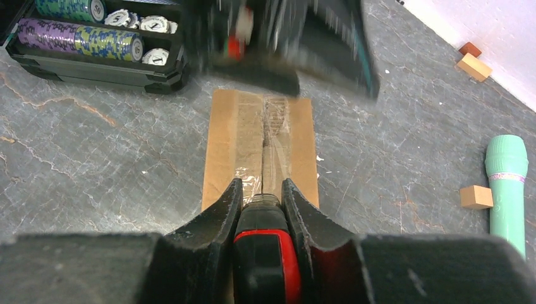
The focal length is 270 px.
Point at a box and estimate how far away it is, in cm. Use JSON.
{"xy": [261, 151], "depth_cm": 24.0}
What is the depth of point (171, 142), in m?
0.359
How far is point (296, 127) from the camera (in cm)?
25.3
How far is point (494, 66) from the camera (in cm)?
48.0
